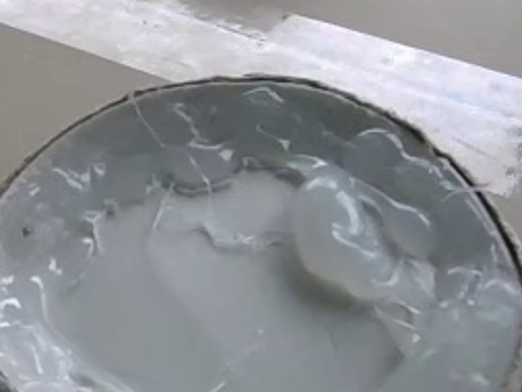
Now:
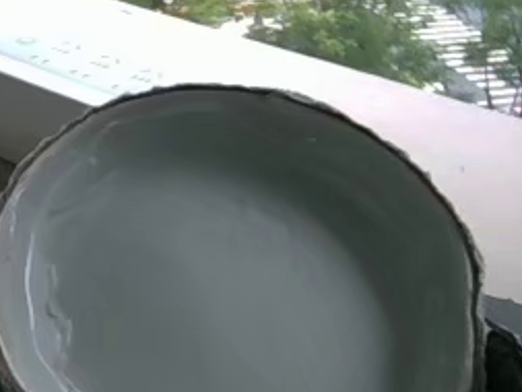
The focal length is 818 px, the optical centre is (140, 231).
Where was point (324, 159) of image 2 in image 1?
moved
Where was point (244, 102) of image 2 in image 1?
moved
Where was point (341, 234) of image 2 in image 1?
moved
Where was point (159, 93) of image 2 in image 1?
moved
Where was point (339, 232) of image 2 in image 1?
moved
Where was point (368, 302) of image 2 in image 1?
moved
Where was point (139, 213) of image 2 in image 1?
moved
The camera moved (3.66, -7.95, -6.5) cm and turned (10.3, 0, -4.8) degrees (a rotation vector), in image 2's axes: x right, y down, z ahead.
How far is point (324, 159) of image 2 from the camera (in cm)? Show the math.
In image 1: it moved, so can't triangulate
Depth by eye ≈ 8.8 cm
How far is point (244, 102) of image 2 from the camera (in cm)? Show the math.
In image 1: it moved, so can't triangulate
Depth by eye ≈ 9.0 cm
